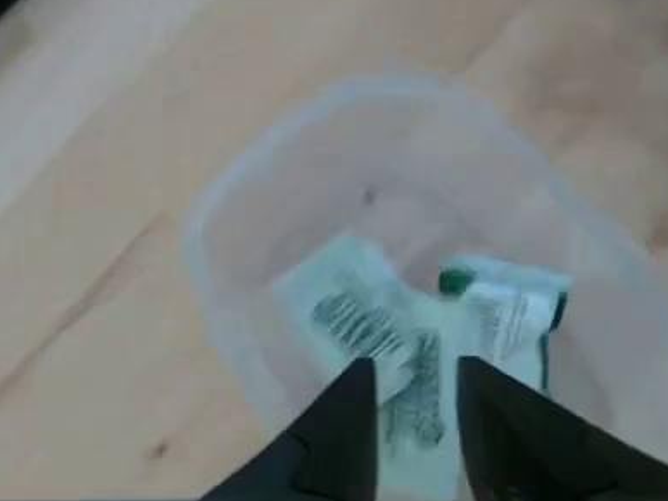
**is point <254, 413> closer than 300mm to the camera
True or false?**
True.

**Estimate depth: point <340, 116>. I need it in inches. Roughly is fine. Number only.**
8

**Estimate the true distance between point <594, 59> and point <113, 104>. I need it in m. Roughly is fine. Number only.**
0.18

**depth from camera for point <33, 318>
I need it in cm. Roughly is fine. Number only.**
20

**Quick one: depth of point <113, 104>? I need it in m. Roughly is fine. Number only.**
0.22

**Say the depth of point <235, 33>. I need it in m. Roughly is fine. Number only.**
0.22

